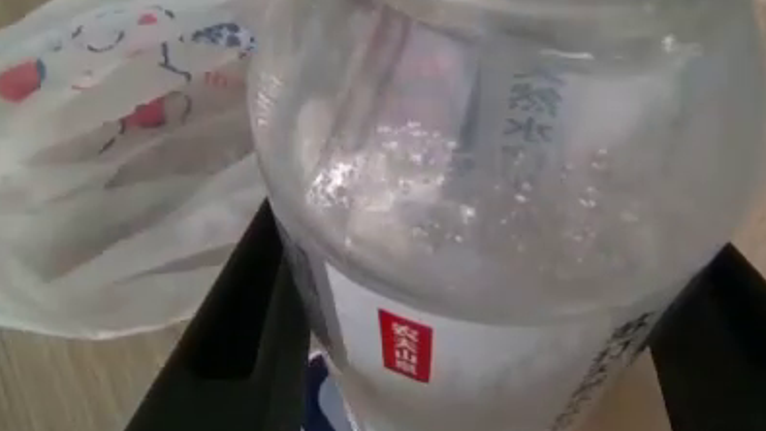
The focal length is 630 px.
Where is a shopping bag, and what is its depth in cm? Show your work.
Location: (43, 162)
Opposite edges: (37, 8), (141, 330)
Apparent size = sqrt((141 - 37)^2 + (330 - 8)^2) = 338 px
Physical size ≈ 18.6 cm
Depth = focal length * physical size / apparent size = 630 * 18.6 / 338 = 34.7 cm
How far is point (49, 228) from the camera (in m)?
0.37
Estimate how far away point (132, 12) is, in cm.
36.5
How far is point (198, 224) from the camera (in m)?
0.40
